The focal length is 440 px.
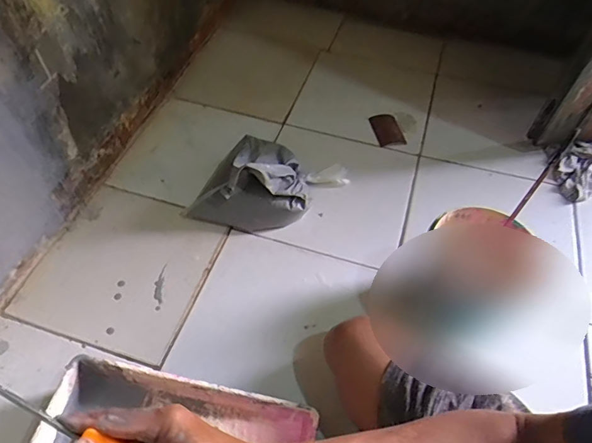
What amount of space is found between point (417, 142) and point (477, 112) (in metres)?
0.197

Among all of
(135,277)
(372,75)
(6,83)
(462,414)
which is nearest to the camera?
(462,414)

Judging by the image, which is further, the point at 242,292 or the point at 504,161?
the point at 504,161

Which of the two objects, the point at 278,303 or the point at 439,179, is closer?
the point at 278,303

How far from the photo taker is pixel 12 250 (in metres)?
0.750

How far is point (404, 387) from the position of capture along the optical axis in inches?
21.32

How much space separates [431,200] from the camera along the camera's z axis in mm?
957

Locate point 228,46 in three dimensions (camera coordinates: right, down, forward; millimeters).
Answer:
(-197, -513, 1283)

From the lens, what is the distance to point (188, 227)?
2.850 feet

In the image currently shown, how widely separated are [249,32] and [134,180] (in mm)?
628

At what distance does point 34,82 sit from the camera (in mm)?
703

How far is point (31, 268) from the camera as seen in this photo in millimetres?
794

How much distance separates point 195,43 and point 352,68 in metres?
0.434

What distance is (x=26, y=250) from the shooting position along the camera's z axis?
2.562 ft

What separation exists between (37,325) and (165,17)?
0.712 meters

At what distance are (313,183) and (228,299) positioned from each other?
309mm

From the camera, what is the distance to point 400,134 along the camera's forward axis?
41.11 inches

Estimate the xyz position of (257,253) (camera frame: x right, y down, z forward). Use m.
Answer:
(-0.073, 0.060, 0.821)

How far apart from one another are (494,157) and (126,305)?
0.883 m

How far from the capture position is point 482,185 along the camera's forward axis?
98.1 cm

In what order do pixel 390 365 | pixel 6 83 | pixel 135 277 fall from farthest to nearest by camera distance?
1. pixel 135 277
2. pixel 6 83
3. pixel 390 365

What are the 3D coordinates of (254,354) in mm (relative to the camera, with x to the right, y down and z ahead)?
(-67, 217, 711)
